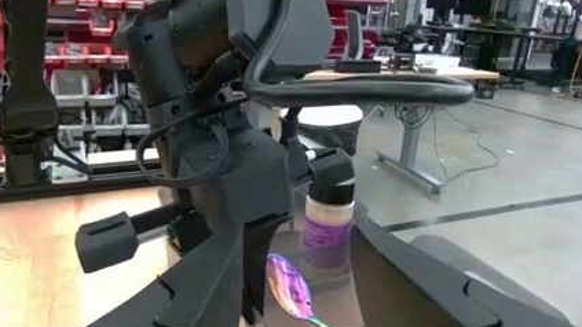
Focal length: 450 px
If you want to line up with the purple label at (325, 238), is it a left or a right move?
right
How far does the hand need to go straight ahead to be even with the purple label at (325, 238) in meters? No need to be exact.
0.28
